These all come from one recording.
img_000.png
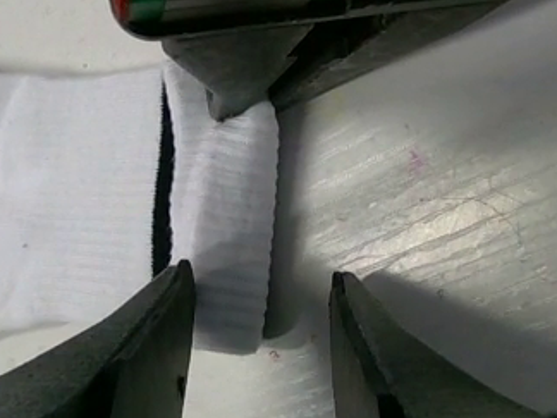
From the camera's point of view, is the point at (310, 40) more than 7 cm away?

yes

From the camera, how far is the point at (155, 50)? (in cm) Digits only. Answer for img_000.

19.2

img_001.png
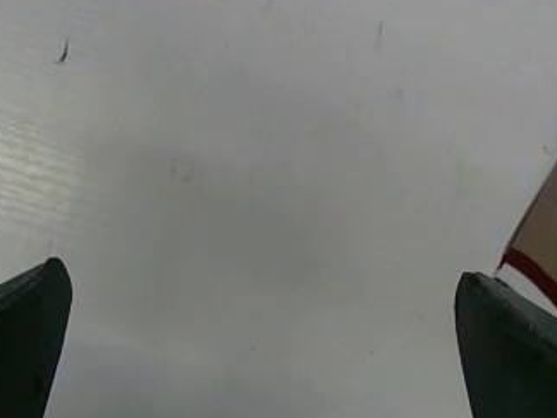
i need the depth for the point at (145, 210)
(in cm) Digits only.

31.2

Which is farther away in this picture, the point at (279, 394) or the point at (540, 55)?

point at (540, 55)

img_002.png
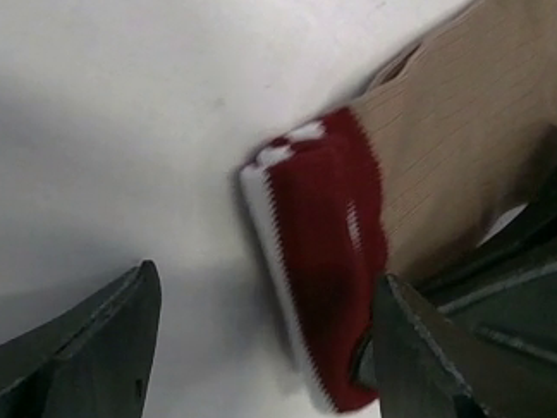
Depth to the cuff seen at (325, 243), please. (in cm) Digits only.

16.5

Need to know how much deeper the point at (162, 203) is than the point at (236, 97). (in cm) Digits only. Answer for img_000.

4.3

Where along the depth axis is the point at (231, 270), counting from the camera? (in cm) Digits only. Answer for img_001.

32.5

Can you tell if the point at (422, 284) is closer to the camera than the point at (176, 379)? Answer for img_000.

no

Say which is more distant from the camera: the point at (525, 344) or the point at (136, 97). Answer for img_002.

point at (525, 344)

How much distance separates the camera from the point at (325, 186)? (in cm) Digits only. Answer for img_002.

16.1

